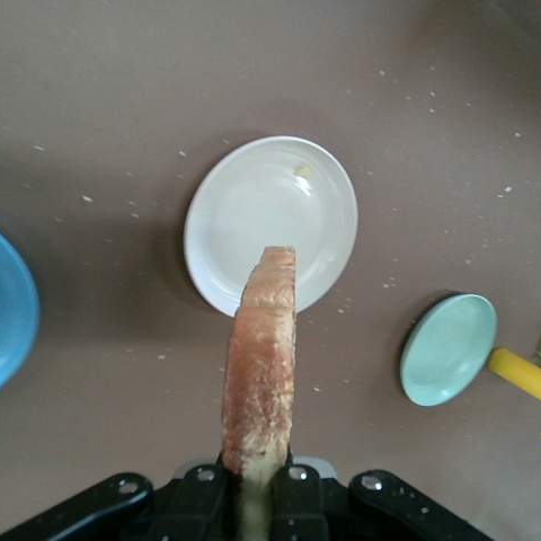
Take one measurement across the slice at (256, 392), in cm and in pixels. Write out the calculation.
Physical span ~ 1.9 cm
Edges: (223, 390), (293, 395)
Apparent span = sqrt((293 - 223)**2 + (395 - 390)**2) = 70 px
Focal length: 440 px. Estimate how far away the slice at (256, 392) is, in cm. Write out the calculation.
Distance = focal length * physical span / apparent span = 440 * 1.9 / 70 = 11.9 cm
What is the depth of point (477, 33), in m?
0.521
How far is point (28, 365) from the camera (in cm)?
40.5
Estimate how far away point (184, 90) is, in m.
0.385
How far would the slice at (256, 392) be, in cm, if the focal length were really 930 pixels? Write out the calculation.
Distance = focal length * physical span / apparent span = 930 * 1.9 / 70 = 25.2 cm
